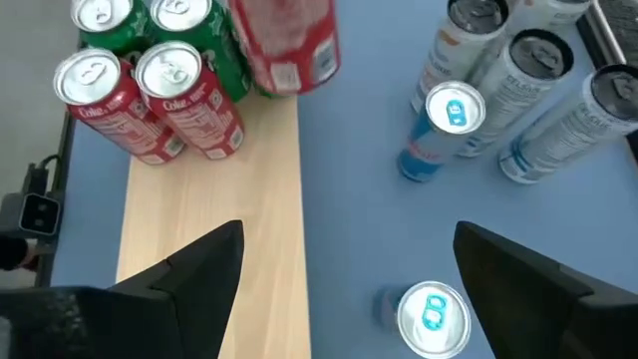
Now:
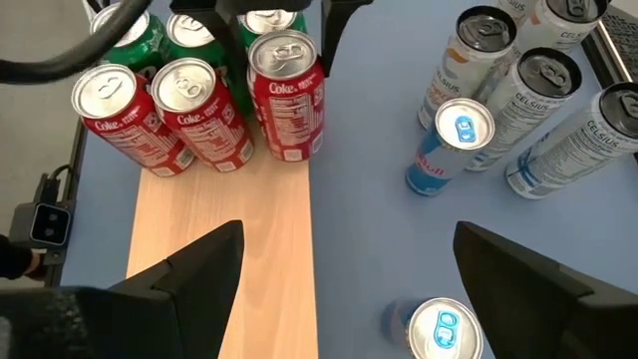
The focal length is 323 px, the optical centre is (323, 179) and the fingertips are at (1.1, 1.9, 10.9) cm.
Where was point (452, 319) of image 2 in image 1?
[441, 302]
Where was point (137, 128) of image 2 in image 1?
[122, 114]
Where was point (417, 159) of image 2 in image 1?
[408, 144]
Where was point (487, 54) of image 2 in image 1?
[479, 36]
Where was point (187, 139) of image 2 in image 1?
[174, 125]
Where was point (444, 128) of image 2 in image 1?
[434, 112]
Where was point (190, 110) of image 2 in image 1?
[176, 95]
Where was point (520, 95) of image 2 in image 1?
[512, 77]
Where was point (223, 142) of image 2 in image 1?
[212, 128]
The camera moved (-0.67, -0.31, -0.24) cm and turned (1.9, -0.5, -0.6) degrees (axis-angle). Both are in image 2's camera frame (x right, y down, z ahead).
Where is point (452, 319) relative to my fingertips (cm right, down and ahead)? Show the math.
In image 1: (441, 302)
Lens distortion: small
With the camera's turn undone = (441, 302) rotated by (-1.9, 0.5, 0.6) degrees = (444, 316)
Shift in x = 444 − 452 = -8 px, too small to triangulate
Depth by eye ≈ 23.0 cm
Right of the camera = (x − centre x) × depth / focal length = (452 − 323) × 23.0 / 323 = 9.2 cm
Down from the camera = (y − centre y) × depth / focal length = (319 − 179) × 23.0 / 323 = 10.0 cm
Offset = (right, down, depth) − fingertips = (9.2, 10.0, 23.0) − (1.1, 1.9, 10.9) = (8.1, 8.1, 12.1) cm
Would the fingertips close on that exact spot? no
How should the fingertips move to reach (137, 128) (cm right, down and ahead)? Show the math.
In image 1: (122, 114)
Lens distortion: small
With the camera's turn undone = (122, 114) rotated by (-1.9, 0.5, 0.6) degrees = (128, 123)
Shift in x = 128 − 137 = -9 px, too small to triangulate
Depth by eye ≈ 27.3 cm
Right of the camera ≈ -16.0 cm
Down from the camera ≈ -4.4 cm
Offset = (right, down, depth) − fingertips = (-16.0, -4.4, 27.3) − (1.1, 1.9, 10.9) = (-17.1, -6.3, 16.4) cm
Would the fingertips close on that exact spot? no
